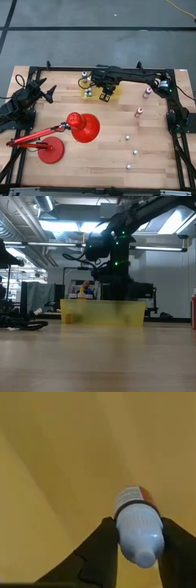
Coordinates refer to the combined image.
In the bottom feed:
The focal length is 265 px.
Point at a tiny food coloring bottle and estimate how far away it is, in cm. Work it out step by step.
Position in the image: (139, 523)
Opposite edges: (118, 530), (162, 523)
Size in pixels = sqrt((162 - 118)^2 + (530 - 523)^2) = 45 px
Real size: about 1.6 cm
Distance from the camera = focal length * real size / size in pixels = 265 * 1.6 / 45 = 9.4 cm
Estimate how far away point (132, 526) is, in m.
0.09
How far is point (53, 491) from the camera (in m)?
0.14
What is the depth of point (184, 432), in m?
0.15
